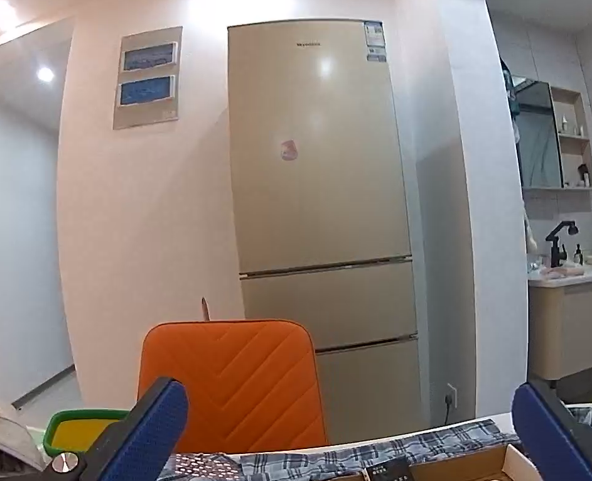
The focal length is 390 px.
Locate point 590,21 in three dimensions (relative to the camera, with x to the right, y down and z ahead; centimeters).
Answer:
(171.5, -141.3, 155.6)

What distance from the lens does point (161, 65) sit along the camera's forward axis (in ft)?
5.287

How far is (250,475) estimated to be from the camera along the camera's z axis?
17.19 inches

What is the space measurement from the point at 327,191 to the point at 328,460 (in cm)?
79.8

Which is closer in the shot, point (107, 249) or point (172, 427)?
point (172, 427)

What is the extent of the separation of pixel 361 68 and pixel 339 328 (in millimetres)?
819

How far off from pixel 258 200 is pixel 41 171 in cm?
299.1

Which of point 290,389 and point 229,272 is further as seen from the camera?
point 229,272

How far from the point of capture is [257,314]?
1.106m

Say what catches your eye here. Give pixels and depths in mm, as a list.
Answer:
- orange chair (229, 383): 632 mm

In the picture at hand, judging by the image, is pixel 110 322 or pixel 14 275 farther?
pixel 14 275

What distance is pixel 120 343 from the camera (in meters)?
1.568

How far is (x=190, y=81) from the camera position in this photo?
1.618 m

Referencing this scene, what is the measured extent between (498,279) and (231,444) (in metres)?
1.059

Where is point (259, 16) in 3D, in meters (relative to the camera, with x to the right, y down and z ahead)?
(-0.207, -1.083, 1.646)

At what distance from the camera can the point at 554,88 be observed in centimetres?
168.1

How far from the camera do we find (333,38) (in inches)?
45.06

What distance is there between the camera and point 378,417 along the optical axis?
1.107m
